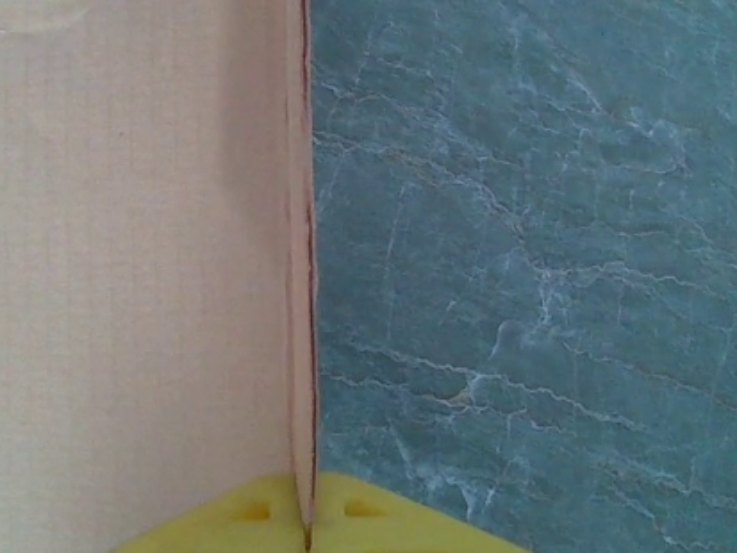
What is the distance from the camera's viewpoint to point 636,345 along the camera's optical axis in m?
0.235

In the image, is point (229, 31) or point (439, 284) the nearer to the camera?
point (229, 31)

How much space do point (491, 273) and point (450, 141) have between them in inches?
1.81

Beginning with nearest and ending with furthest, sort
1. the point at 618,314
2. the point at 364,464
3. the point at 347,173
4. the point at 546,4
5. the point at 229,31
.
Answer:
1. the point at 229,31
2. the point at 364,464
3. the point at 347,173
4. the point at 618,314
5. the point at 546,4

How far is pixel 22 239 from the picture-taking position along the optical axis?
127 millimetres

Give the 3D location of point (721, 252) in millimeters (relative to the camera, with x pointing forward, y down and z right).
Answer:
(260, -9, 126)

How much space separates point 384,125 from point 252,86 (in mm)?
110

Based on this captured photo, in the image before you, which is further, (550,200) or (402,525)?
(550,200)

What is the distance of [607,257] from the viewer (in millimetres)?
241

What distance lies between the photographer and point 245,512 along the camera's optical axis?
8.0 cm

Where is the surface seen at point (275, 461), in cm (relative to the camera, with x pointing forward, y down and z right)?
(11.8, 3.1, -1.6)

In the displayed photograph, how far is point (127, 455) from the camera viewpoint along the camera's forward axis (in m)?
0.124

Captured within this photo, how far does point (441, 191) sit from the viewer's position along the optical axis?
22.5cm

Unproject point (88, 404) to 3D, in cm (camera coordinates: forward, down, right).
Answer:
(12.5, 2.3, -5.2)

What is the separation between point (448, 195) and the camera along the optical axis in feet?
0.740

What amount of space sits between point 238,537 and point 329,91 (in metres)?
0.170

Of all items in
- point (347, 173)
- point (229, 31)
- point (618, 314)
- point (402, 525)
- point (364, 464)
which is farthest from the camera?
point (618, 314)

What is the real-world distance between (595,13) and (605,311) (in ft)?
0.394

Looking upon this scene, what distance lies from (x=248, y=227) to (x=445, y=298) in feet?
0.348

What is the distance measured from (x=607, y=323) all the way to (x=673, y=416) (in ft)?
0.117

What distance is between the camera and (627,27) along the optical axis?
277 mm

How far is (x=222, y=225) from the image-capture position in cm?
12.0

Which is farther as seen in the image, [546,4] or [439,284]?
[546,4]
